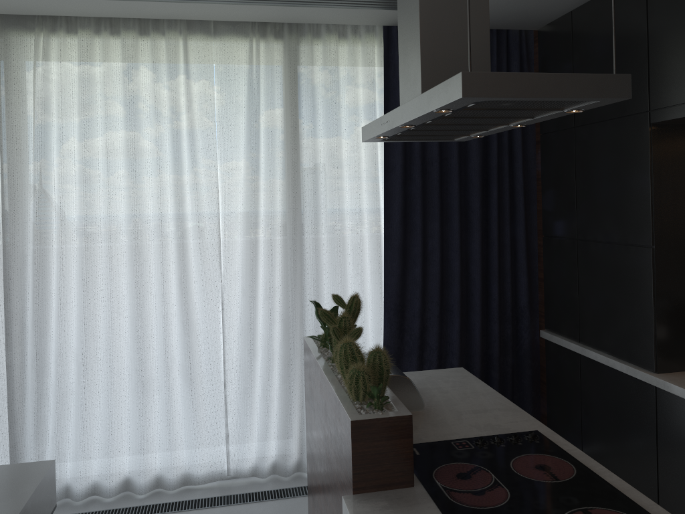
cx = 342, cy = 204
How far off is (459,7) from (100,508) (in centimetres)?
298

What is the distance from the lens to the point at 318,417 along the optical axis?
88.5 inches

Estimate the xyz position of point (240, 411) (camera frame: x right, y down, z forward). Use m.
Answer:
(-0.57, 1.16, 3.30)

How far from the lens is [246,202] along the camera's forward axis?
10.8 ft

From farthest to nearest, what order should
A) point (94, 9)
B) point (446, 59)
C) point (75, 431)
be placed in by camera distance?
point (75, 431) → point (94, 9) → point (446, 59)

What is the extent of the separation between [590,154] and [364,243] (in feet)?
4.30

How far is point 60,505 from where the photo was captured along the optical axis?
311cm

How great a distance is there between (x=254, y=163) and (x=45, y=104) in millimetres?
1115

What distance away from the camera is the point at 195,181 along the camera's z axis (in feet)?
10.6

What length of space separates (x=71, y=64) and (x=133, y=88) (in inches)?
14.2

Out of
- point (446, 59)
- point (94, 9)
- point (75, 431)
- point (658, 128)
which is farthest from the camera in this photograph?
point (75, 431)

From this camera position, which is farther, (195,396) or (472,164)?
(472,164)

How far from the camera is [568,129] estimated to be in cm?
323

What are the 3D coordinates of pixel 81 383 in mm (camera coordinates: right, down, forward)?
(-1372, 942, 3112)

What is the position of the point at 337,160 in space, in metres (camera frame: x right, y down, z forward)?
(-0.03, -0.25, 3.35)

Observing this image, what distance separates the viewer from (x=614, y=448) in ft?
9.55

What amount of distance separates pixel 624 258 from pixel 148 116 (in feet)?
8.35

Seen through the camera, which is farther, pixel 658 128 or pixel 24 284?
pixel 24 284

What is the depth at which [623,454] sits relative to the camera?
2.84m

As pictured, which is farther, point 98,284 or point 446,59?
point 98,284

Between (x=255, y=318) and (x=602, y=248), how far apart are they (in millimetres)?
1863

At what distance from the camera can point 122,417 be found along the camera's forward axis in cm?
320

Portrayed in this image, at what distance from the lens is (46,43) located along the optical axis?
10.1 feet
